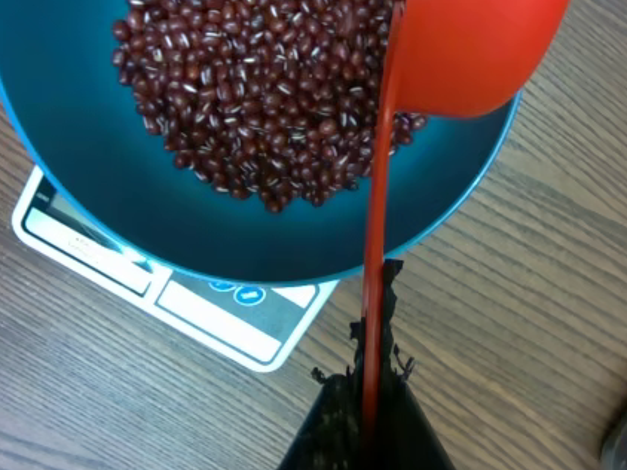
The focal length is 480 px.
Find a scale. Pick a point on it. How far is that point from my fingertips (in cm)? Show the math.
Where the fingertips would meet: pixel (378, 402), depth ≈ 9.5 cm
Scale: pixel (250, 322), depth ≈ 24.9 cm
Ahead = object depth - fingertip depth = 24.9 - 9.5 = 15.4 cm
Right of the fingertips ≈ -6.7 cm
Down from the fingertips ≈ 1.5 cm
Distance = sqrt(ahead^2 + right^2 + down^2) = sqrt(15.4^2 + (-6.7)^2 + 1.5^2) = 16.9 cm
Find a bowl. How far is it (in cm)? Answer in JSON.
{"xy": [51, 2], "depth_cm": 16.0}
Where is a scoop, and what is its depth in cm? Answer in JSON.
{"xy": [477, 18], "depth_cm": 10.3}
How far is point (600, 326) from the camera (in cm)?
28.5
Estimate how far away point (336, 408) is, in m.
0.076
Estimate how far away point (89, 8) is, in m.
0.176
